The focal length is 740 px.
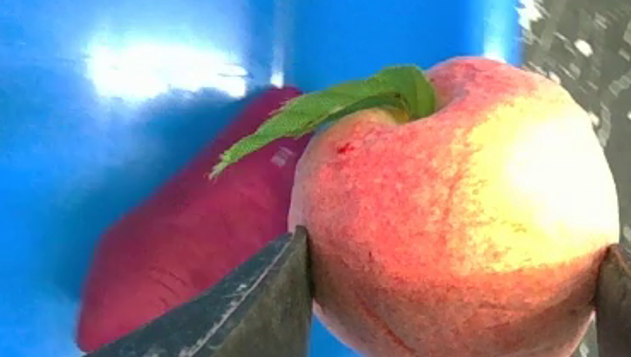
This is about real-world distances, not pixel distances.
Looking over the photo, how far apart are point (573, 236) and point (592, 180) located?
0.039ft

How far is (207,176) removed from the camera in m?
0.27

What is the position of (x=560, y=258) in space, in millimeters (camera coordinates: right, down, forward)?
(43, 14, 126)

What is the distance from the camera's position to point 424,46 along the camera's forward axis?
21.5cm

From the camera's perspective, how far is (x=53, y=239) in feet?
0.94

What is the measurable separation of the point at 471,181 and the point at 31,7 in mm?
205

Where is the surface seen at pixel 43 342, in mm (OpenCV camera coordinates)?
(-94, 58, 289)

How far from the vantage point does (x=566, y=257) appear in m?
0.13

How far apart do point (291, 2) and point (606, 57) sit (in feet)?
0.54

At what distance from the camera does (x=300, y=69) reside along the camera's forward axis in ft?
0.97

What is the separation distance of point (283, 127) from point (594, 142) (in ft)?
0.20

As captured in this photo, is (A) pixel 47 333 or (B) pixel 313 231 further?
(A) pixel 47 333

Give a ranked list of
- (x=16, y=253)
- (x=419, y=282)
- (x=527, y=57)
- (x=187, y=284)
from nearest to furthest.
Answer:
(x=419, y=282) → (x=187, y=284) → (x=16, y=253) → (x=527, y=57)

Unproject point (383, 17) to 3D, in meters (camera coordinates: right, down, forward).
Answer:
(0.023, -0.052, 0.239)

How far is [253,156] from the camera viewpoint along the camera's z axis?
0.27m

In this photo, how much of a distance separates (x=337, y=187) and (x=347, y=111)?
18 mm

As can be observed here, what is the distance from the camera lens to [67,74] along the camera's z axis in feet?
0.93

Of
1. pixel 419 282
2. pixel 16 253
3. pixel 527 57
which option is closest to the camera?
pixel 419 282

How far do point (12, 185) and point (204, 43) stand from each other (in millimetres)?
83

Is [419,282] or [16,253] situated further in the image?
[16,253]

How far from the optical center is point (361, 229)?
13.3 centimetres

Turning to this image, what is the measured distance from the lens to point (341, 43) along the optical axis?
27.0 cm

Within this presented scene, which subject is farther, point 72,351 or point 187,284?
point 72,351
